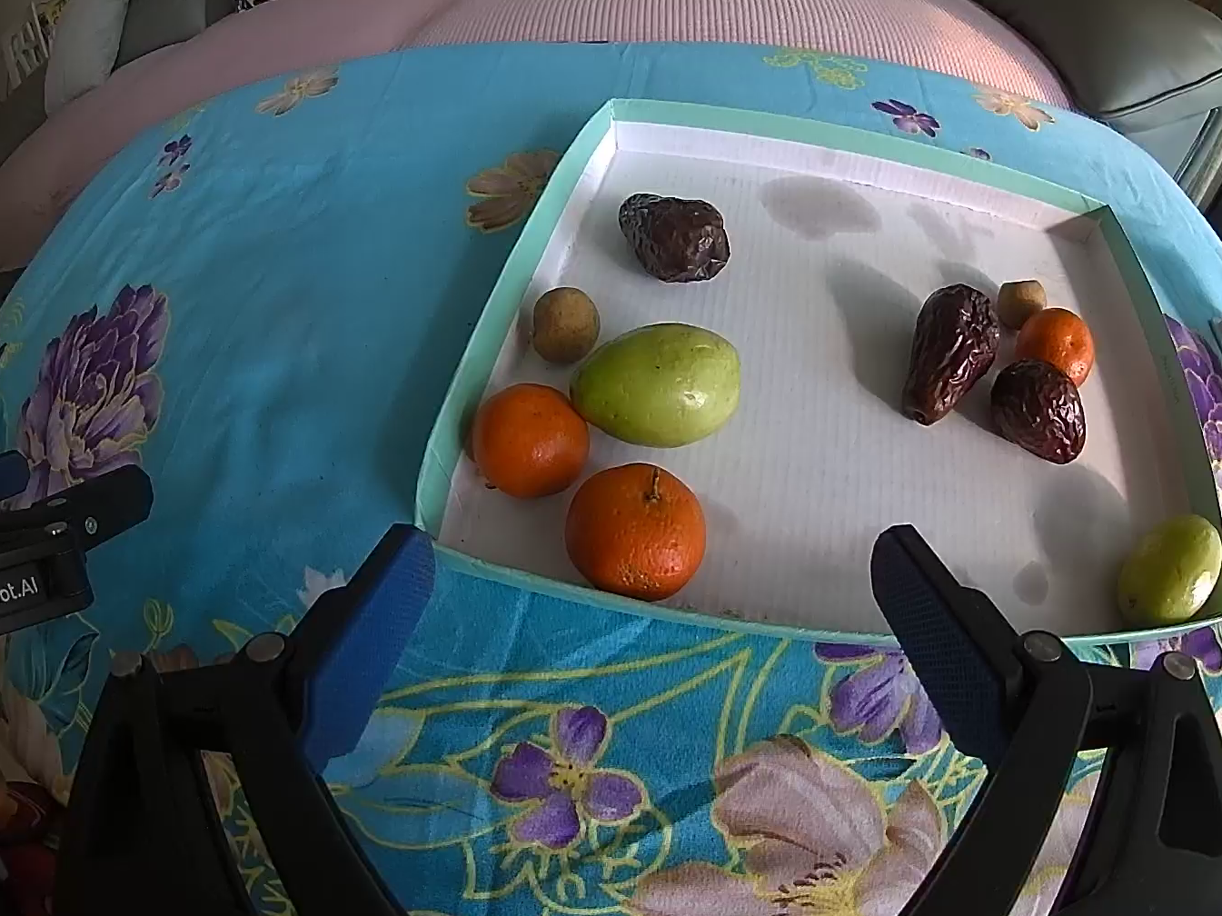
grip width for the large green fruit seen at [659, 384] ... 5 centimetres
closer to camera (the tray seen at [521, 260] vs the large green fruit seen at [659, 384]) ... the large green fruit
